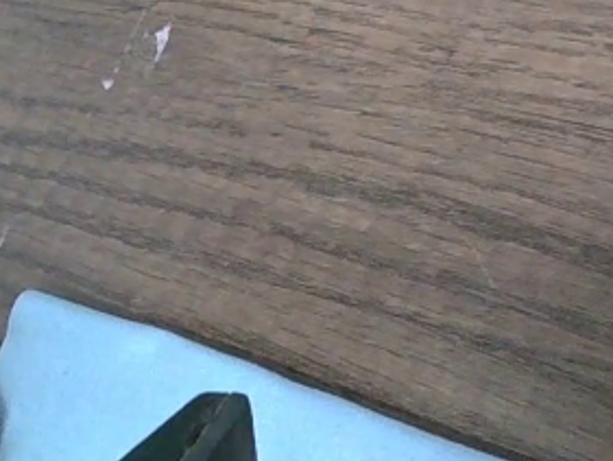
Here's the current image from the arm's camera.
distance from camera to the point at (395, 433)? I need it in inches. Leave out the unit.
6.4
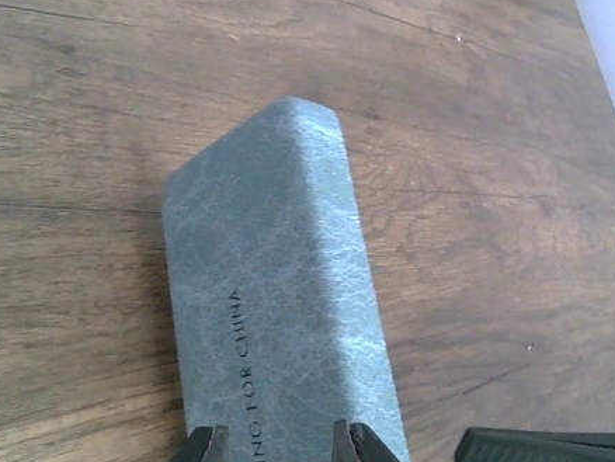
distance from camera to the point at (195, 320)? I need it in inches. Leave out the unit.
6.3
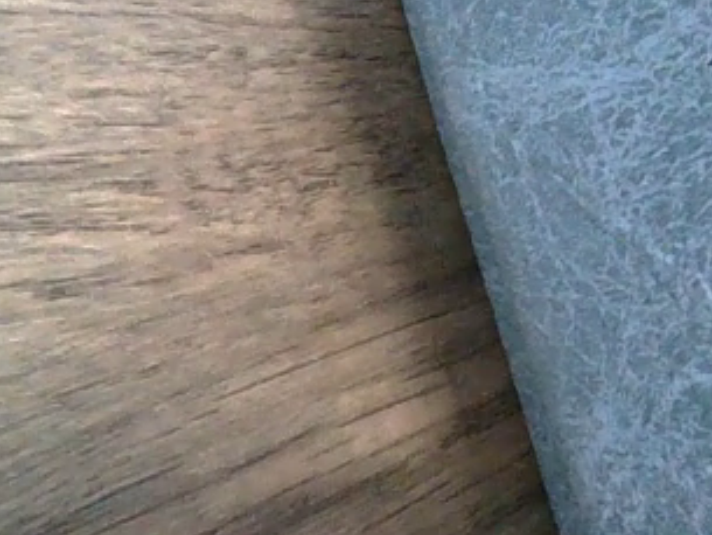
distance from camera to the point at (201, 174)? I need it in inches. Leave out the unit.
4.0
